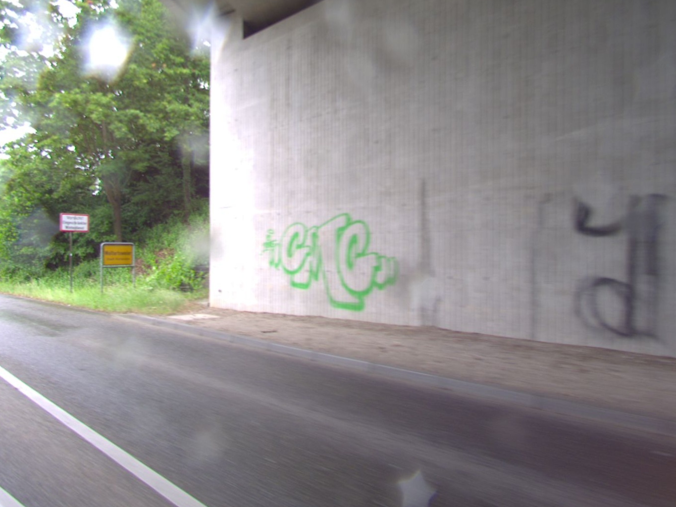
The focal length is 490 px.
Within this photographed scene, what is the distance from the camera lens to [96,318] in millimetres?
11523

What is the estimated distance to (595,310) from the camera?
21.8 ft

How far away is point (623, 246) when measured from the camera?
6.42m

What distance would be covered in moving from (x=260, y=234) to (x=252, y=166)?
164 centimetres

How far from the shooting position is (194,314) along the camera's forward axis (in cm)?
1184

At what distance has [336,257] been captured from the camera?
32.3 feet

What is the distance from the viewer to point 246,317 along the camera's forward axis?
35.8ft

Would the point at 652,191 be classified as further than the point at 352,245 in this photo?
No

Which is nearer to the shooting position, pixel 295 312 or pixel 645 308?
pixel 645 308

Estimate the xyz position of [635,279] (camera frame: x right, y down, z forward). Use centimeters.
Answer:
(374, 32, 632)

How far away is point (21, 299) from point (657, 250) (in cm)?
1991

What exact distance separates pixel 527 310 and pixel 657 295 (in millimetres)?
1631

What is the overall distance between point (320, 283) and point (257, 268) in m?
2.12

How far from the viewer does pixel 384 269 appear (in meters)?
9.04

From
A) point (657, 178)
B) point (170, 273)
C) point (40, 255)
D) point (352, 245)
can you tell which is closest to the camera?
point (657, 178)

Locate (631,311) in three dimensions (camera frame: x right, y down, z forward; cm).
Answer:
(370, 71, 634)

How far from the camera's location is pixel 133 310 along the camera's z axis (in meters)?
11.9

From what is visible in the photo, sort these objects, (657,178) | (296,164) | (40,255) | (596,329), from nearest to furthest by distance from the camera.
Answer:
(657,178)
(596,329)
(296,164)
(40,255)

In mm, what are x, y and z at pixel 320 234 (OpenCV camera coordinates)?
(-366, -380, 10160)

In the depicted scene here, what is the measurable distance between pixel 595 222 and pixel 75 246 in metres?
22.9

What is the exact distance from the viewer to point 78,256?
2319 cm

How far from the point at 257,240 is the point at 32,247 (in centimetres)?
1656

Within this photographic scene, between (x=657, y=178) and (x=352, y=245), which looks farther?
(x=352, y=245)
